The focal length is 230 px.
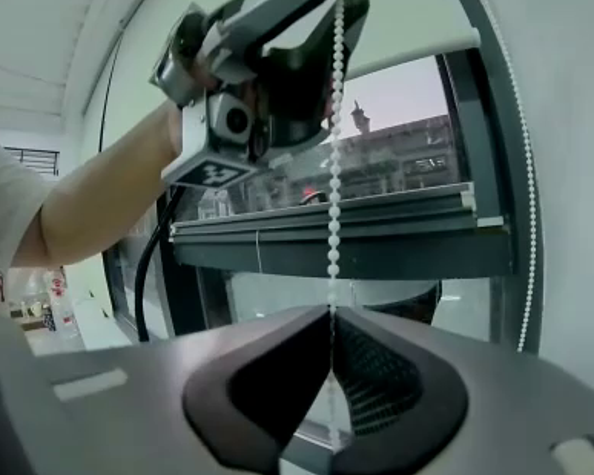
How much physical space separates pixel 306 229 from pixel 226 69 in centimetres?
29.7

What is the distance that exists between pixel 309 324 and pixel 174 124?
18.1cm

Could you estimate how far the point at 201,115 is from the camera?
0.456 ft

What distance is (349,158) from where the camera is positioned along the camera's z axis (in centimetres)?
36.5

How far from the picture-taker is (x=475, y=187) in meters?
0.232

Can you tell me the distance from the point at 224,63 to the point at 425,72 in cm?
30.1

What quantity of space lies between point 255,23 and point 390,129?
27.6 cm

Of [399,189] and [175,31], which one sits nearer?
[175,31]

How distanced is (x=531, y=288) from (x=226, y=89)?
0.381 m

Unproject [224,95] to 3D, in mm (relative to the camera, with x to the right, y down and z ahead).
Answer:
(-51, -91, 135)

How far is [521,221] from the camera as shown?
19.3cm

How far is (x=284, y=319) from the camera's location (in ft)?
0.315

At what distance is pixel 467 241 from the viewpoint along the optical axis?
0.259 meters

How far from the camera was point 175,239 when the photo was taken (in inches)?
27.80

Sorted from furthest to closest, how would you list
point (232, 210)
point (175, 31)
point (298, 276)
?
1. point (232, 210)
2. point (298, 276)
3. point (175, 31)

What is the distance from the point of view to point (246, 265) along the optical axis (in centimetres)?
52.2

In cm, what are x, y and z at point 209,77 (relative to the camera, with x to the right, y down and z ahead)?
(-6.6, -10.9, 13.7)

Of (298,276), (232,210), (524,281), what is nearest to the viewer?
(524,281)

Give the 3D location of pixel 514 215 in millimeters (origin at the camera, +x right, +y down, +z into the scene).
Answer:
(254, -16, 201)

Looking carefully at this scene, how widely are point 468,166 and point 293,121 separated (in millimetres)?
240

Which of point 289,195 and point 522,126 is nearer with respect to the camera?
point 522,126

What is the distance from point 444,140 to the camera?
0.265 meters
